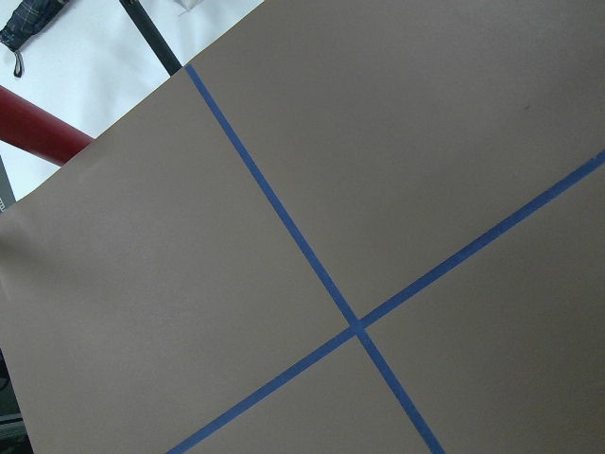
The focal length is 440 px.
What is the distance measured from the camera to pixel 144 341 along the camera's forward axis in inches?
19.54

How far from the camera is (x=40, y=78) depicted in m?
0.807

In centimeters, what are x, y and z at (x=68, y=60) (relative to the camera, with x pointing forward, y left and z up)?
(79.2, 42.3, 30.6)

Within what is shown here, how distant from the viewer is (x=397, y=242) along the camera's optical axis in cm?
43.4

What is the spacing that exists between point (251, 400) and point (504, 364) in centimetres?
24.1

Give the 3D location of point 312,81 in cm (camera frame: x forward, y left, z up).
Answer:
(50.6, -1.1, 17.0)

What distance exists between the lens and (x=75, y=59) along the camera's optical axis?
0.787m

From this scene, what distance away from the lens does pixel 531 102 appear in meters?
0.426

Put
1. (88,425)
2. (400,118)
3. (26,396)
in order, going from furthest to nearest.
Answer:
1. (26,396)
2. (88,425)
3. (400,118)

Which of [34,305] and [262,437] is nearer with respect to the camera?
[262,437]

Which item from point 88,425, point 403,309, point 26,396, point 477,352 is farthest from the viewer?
point 26,396

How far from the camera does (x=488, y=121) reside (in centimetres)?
43.5

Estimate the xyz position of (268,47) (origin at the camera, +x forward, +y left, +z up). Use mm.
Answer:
(535, 41, 221)

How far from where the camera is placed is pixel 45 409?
51.6cm

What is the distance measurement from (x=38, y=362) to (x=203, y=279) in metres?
0.241

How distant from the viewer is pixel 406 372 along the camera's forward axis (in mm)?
405

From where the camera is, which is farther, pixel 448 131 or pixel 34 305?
pixel 34 305

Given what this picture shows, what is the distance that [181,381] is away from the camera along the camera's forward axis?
47.2cm

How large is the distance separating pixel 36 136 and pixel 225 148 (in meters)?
0.268

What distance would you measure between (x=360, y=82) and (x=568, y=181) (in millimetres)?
231

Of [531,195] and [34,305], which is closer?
[531,195]

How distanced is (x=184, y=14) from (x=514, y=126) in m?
0.553

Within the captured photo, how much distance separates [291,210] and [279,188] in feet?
0.099
